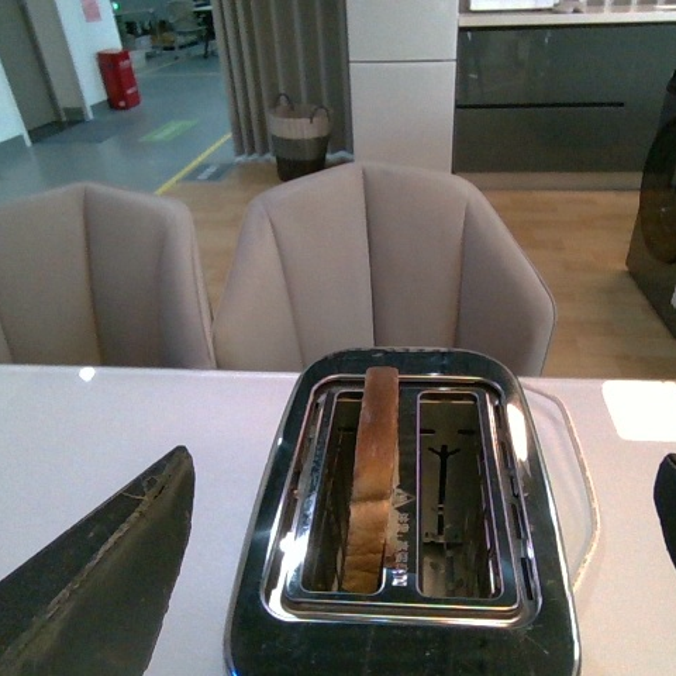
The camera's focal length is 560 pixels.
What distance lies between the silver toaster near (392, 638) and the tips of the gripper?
15.9 centimetres.
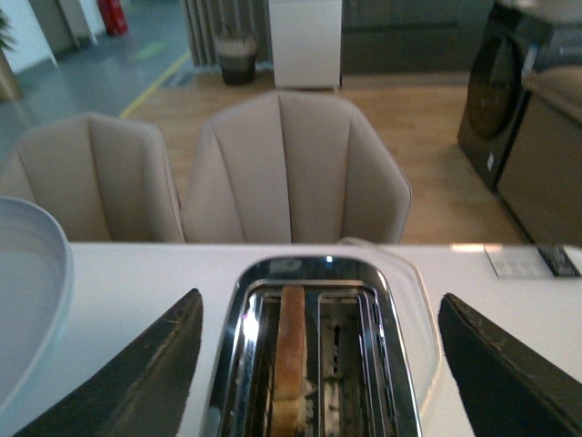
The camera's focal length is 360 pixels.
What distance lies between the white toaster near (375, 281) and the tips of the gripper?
25.8 centimetres.
